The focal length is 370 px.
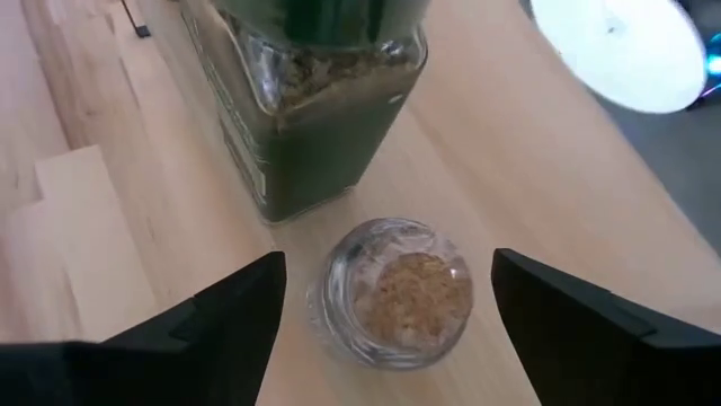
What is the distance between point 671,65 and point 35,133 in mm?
982

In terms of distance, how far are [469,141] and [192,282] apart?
216 mm

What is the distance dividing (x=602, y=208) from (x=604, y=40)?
2.277ft

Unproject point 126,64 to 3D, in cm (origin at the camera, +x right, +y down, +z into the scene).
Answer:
(-19.9, -12.0, 31.2)

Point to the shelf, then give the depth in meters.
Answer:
(541, 169), 0.183 meters

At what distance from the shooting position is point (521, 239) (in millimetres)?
168

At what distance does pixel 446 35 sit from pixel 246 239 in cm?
20.1

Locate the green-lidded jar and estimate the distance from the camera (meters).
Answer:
(321, 90), 0.072 meters

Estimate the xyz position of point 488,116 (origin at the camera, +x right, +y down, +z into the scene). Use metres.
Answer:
(0.066, -0.045, 0.187)

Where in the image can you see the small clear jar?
[394, 296]

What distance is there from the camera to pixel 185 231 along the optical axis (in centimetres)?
27.9

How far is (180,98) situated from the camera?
0.31 m

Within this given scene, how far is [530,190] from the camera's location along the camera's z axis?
17.8 centimetres

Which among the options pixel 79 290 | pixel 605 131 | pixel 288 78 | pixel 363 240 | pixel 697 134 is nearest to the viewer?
pixel 288 78

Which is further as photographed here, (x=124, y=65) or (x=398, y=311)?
(x=124, y=65)

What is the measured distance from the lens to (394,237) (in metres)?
0.09

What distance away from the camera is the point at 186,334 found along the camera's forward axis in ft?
0.20

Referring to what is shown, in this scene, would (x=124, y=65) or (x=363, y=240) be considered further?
(x=124, y=65)

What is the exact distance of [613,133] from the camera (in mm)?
201

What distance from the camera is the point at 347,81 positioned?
73mm
